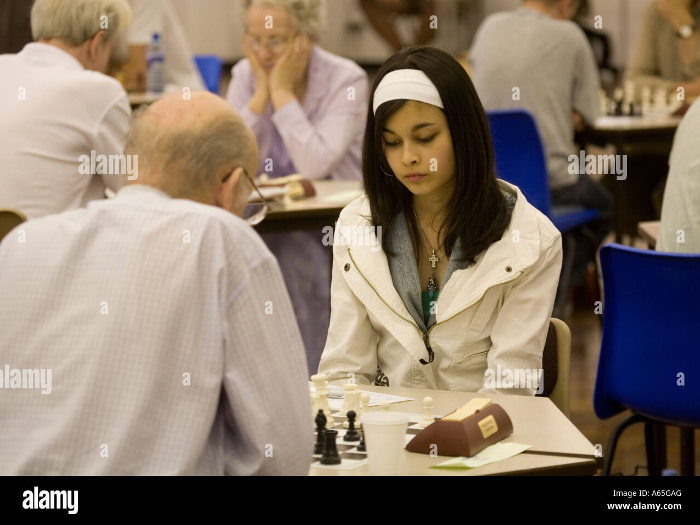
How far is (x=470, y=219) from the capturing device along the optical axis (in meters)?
2.45

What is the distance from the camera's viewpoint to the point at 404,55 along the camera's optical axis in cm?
251

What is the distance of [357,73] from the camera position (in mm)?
4496

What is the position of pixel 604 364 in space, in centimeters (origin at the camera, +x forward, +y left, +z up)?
(284, -72, -29)

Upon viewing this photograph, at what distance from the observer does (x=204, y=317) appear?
1.51 meters

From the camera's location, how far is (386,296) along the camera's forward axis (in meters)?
2.42

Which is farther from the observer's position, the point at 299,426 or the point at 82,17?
the point at 82,17

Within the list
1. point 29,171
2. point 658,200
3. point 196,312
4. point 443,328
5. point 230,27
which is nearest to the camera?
point 196,312

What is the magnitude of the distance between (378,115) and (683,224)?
1.04 meters

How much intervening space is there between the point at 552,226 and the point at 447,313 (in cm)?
34

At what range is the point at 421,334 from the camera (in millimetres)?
2379

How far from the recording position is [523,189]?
444 cm

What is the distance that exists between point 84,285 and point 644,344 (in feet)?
5.54

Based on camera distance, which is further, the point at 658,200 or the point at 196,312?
the point at 658,200

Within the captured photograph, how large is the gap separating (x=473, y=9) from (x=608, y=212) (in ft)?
23.2

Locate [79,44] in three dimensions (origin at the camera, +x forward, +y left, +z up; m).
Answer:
(3.52, 0.95, 0.77)

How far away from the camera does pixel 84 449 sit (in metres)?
1.50

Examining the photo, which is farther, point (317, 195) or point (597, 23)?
point (597, 23)

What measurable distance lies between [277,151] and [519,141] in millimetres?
1115

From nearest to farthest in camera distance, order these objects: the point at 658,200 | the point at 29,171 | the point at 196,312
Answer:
the point at 196,312, the point at 29,171, the point at 658,200

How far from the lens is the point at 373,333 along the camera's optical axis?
251 cm

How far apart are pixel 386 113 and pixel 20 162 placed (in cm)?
143
